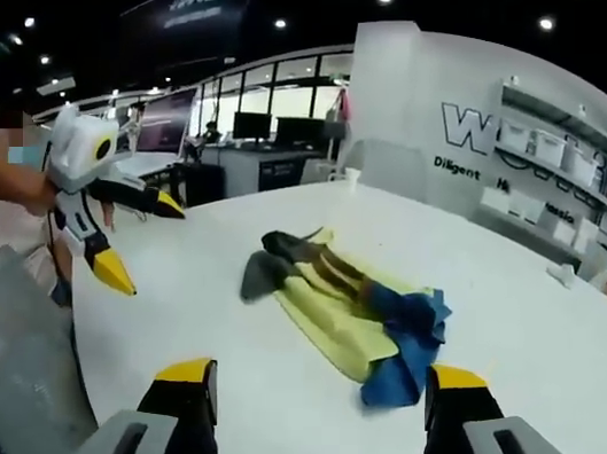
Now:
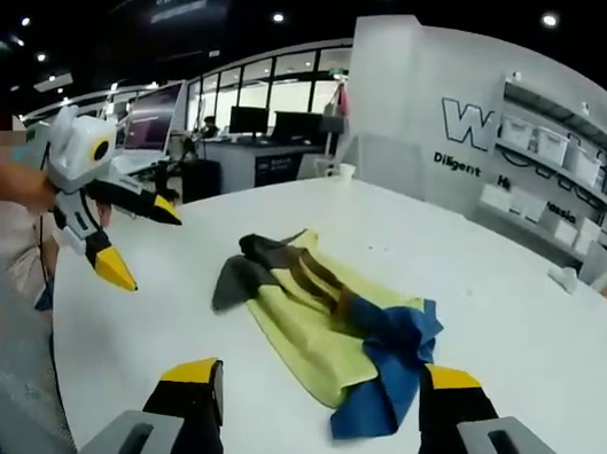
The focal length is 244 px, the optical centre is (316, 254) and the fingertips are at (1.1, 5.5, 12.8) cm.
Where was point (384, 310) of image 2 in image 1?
[402, 295]
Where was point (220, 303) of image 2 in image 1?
[249, 293]
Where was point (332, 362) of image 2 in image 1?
[358, 341]
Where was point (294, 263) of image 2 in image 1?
[315, 257]
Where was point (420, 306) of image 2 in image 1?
[431, 294]
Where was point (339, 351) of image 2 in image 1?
[363, 332]
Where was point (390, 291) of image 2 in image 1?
[405, 281]
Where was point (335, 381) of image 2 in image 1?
[362, 357]
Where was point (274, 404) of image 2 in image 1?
[307, 380]
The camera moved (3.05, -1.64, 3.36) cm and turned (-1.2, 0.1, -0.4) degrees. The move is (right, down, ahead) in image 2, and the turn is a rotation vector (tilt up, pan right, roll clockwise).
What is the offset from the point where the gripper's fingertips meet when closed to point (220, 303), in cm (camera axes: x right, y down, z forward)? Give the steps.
Match in image 1: (249, 293)
Lens distortion: too large to triangulate
Estimated depth ≈ 29.6 cm
Right of the camera ≈ -12.5 cm
Down from the camera ≈ 6.3 cm
Offset = (right, down, depth) - fingertips = (-12.5, 6.3, 29.6) - (1.1, 5.5, 12.8) = (-13.6, 0.8, 16.8) cm
Between the fingers? no
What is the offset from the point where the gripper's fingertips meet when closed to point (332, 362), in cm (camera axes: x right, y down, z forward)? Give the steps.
Match in image 1: (358, 341)
Lens distortion: too large to triangulate
Estimated depth ≈ 22.9 cm
Right of the camera ≈ 1.6 cm
Down from the camera ≈ 11.0 cm
Offset = (right, down, depth) - fingertips = (1.6, 11.0, 22.9) - (1.1, 5.5, 12.8) = (0.5, 5.5, 10.1) cm
Between the fingers? no
